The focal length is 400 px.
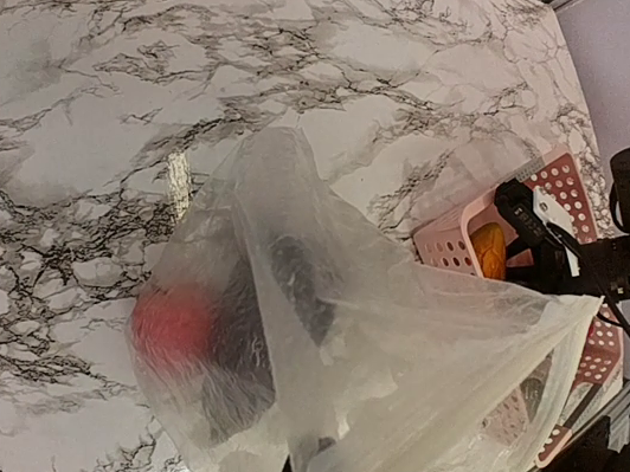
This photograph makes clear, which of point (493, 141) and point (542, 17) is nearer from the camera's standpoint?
point (493, 141)

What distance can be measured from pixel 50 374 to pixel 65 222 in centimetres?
11.9

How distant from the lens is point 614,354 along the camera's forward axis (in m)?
0.40

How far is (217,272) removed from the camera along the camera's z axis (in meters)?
0.27

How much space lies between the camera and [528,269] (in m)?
0.34

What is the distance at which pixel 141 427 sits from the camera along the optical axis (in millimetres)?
272

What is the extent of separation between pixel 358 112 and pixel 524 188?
6.71 inches

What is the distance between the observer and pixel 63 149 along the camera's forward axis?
0.889ft

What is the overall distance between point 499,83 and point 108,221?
0.47 meters

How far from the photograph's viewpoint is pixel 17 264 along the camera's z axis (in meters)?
0.25

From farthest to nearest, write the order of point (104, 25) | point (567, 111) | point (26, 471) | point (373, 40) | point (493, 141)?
point (567, 111) > point (493, 141) > point (373, 40) > point (104, 25) > point (26, 471)

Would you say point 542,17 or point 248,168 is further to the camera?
point 542,17

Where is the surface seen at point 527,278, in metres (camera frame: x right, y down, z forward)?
(0.197, 0.038, 0.334)

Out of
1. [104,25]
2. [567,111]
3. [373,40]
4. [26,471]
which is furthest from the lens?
[567,111]

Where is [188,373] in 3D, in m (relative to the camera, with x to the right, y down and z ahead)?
(-0.086, 0.094, 0.253)

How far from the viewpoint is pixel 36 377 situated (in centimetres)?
24.6

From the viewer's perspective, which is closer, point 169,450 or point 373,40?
point 169,450

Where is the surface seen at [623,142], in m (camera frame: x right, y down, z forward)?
(0.520, -0.161, 0.525)

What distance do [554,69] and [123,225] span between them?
63.7 centimetres

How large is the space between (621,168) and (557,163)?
157mm

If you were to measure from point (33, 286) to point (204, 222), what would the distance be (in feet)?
0.48

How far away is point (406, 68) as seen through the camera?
1.316 feet

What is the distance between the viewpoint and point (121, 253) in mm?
282
